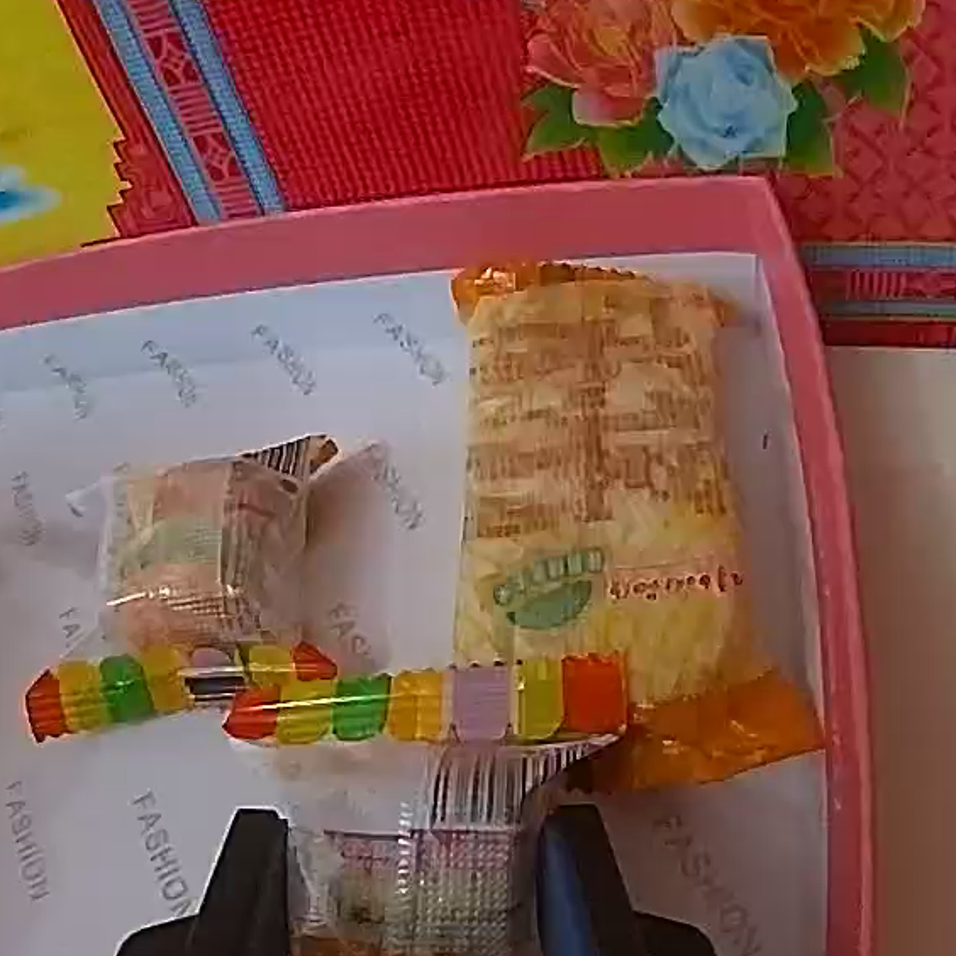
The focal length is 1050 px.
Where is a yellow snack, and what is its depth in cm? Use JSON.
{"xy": [599, 499], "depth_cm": 14.3}
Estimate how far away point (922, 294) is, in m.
0.176
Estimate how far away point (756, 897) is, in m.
0.126
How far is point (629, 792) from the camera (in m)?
0.139
